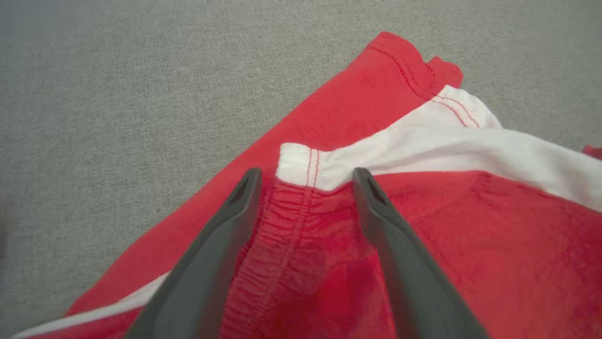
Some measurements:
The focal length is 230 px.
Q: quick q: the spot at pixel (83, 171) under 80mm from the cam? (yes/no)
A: no
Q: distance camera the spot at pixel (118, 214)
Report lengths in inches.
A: 5.0in
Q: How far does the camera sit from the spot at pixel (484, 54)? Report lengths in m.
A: 0.182m
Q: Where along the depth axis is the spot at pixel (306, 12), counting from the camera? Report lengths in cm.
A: 19.5cm
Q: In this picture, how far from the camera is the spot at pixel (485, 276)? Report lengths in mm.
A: 109mm
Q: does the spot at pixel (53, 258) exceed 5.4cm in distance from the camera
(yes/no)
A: yes
